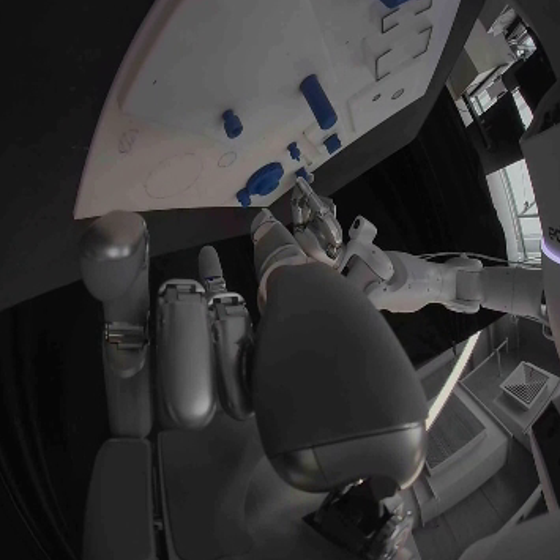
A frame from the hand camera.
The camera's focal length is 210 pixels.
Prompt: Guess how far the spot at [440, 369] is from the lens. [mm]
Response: 1610mm

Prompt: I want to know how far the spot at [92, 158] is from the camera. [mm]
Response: 103mm

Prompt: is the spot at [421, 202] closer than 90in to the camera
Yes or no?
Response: yes

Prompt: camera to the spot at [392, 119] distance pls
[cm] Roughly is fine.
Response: 36cm

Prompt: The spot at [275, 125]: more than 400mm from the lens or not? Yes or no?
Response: no

